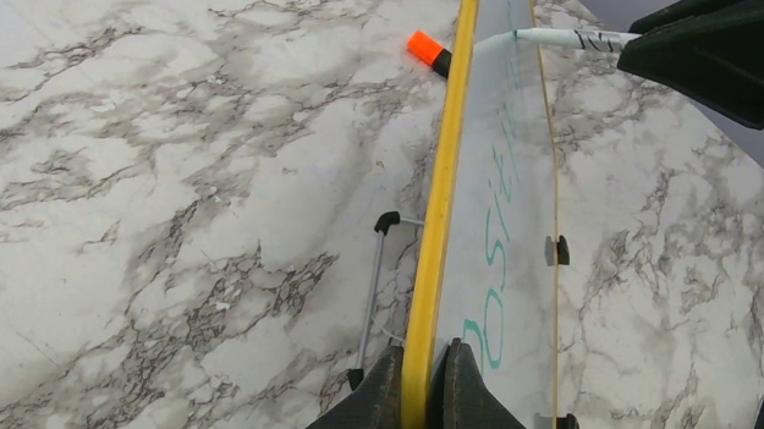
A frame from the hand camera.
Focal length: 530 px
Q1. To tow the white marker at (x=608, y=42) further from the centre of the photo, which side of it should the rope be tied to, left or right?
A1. right

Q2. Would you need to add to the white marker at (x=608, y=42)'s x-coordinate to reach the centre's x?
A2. no

